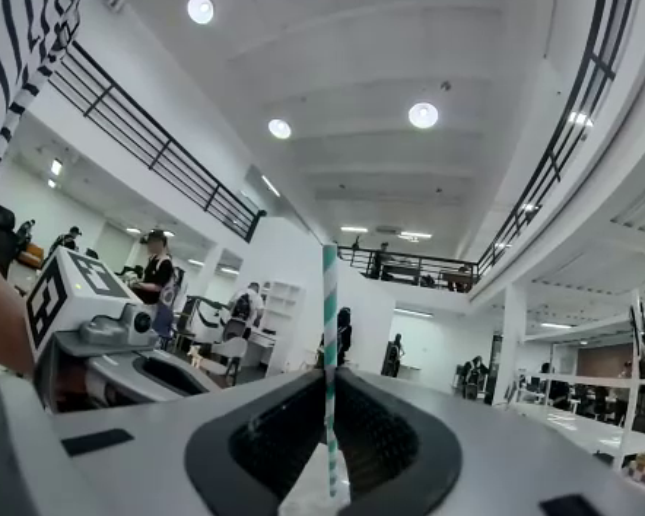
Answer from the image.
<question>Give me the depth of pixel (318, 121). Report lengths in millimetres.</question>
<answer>~5238 mm</answer>
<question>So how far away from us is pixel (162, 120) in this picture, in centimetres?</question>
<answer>~340.9 cm</answer>
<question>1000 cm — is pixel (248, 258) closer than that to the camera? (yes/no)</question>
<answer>Yes</answer>
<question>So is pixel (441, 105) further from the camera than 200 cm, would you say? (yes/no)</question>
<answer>Yes</answer>
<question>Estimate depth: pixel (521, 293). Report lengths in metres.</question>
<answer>~2.413 m</answer>
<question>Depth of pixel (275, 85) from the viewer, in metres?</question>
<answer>~4.443 m</answer>
